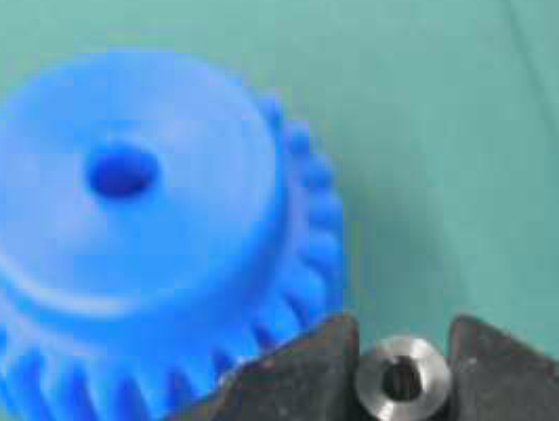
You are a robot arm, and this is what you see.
- How far does the spot at pixel (127, 112) sit from the spot at pixel (78, 222), in inches?
- Close to 1.0 inches.
- Is the spot at pixel (400, 386) or the spot at pixel (78, 222) the nearer one?
- The closer one is the spot at pixel (400, 386).
- Depth check: which is nearer the camera, the spot at pixel (127, 112) or the spot at pixel (314, 127)?
- That would be the spot at pixel (127, 112).
- What's the depth to the spot at pixel (194, 125), in inches?
- The camera is 10.5 inches from the spot at pixel (194, 125).
